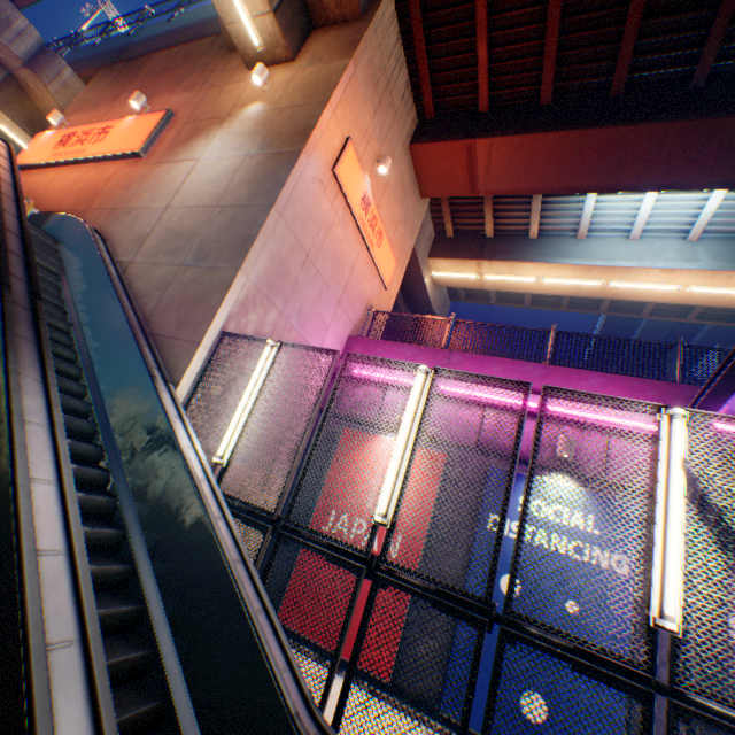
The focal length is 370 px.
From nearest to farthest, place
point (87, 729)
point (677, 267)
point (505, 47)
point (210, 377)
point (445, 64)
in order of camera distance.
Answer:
point (87, 729)
point (210, 377)
point (505, 47)
point (445, 64)
point (677, 267)

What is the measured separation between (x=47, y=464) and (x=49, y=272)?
6143 mm

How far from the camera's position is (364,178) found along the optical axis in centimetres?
963

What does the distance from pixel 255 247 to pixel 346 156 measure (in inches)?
148

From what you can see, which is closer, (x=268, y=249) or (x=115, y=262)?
(x=268, y=249)

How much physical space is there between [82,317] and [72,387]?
1836mm

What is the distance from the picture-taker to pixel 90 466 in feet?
14.6

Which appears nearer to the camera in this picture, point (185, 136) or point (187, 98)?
point (185, 136)

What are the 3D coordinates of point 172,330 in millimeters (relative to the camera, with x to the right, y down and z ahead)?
(-3366, -645, 6355)

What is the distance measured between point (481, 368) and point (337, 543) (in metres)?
5.91

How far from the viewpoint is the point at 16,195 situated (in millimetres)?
5477

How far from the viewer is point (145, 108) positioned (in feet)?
36.8

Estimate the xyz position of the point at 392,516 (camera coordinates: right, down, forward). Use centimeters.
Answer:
(27, 165, 407)

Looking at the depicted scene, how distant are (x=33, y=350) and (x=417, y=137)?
12342 millimetres

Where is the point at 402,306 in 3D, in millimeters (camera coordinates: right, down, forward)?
(1812, -3179, 19016)

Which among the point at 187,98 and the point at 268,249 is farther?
the point at 187,98

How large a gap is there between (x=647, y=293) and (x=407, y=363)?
14529 millimetres

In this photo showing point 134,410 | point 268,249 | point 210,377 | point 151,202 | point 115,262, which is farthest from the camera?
point 151,202

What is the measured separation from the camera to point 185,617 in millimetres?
3637

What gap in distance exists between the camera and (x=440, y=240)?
17.0 metres

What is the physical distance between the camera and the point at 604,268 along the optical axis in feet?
46.0

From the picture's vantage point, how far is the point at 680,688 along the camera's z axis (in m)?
2.86

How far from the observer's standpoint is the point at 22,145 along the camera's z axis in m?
16.3
